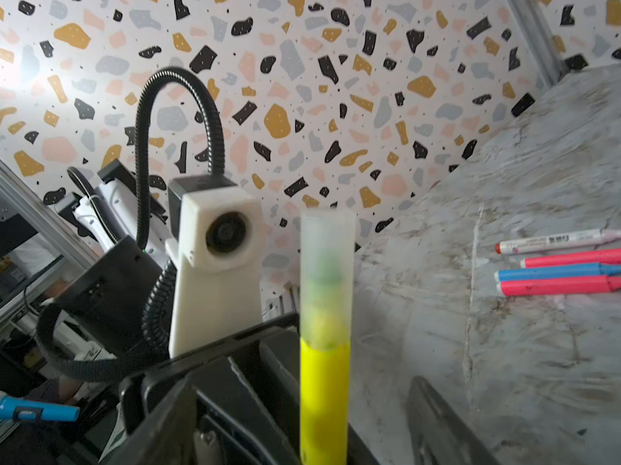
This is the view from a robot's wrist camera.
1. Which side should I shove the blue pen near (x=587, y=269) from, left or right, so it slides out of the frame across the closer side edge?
left
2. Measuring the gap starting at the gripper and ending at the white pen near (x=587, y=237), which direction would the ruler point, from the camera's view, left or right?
right
